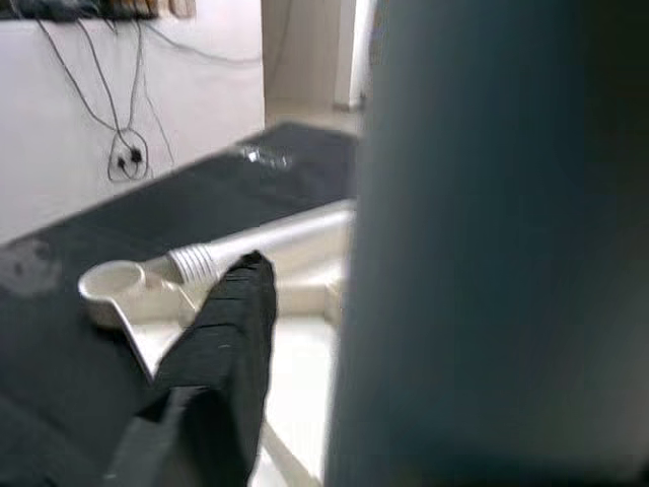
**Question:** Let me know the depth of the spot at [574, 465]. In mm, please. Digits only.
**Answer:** 64

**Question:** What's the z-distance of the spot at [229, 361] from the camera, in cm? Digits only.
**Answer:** 6.5

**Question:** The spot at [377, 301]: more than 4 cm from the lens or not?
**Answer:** Yes.

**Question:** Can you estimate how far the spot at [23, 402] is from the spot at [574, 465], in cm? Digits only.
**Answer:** 38.7

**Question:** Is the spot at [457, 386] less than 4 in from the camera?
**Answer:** Yes.

